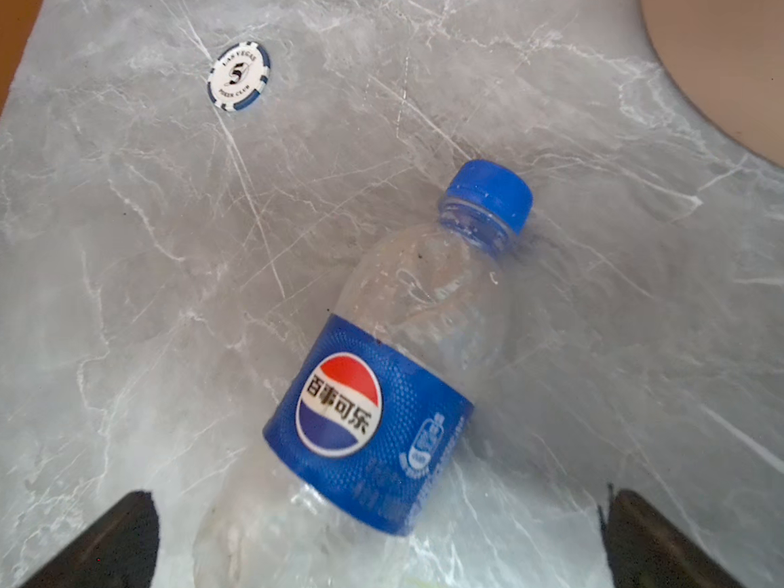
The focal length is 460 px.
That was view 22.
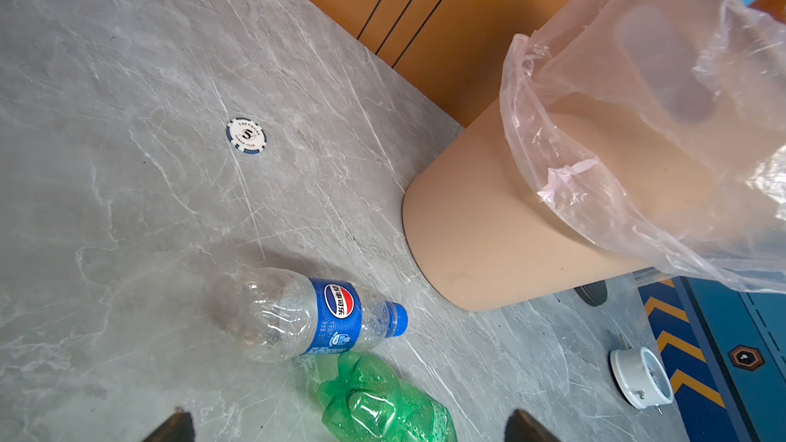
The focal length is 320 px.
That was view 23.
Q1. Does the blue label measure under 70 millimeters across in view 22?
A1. yes

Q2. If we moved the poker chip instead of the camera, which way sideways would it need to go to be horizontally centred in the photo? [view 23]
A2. right

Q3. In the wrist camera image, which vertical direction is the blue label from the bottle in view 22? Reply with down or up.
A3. down

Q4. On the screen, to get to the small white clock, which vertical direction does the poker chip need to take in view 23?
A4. down

